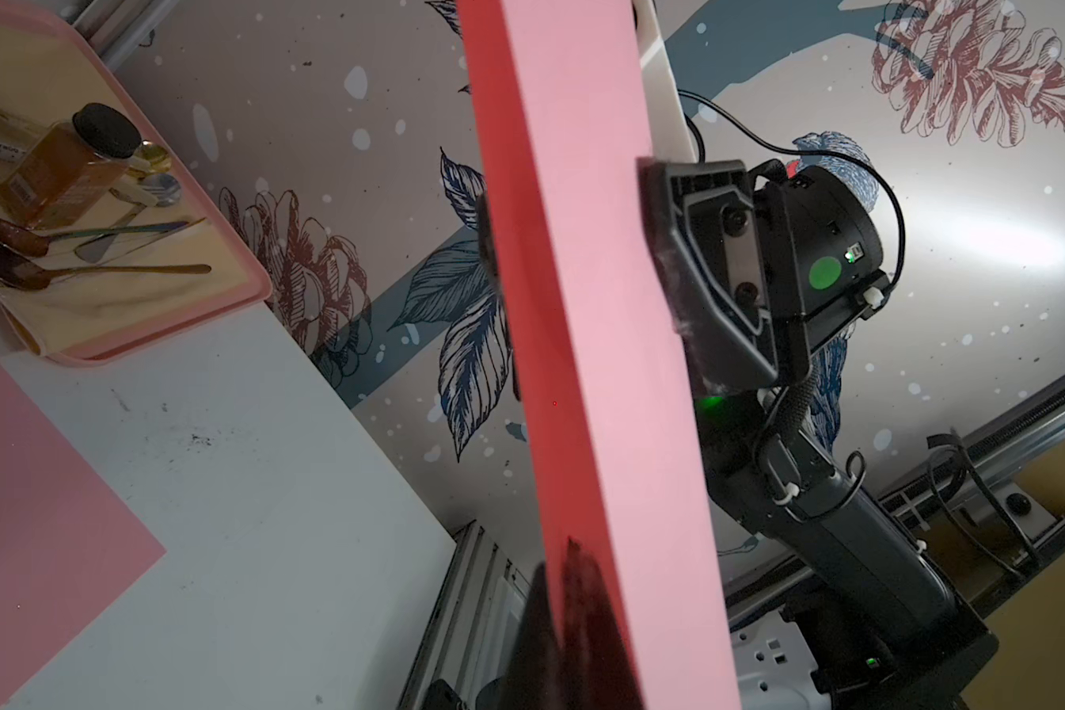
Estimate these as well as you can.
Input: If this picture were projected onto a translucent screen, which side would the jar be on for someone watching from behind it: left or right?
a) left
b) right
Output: b
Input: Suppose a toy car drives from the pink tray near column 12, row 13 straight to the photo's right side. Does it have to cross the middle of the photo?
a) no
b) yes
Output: b
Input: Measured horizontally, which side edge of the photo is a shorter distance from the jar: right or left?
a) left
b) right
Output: a
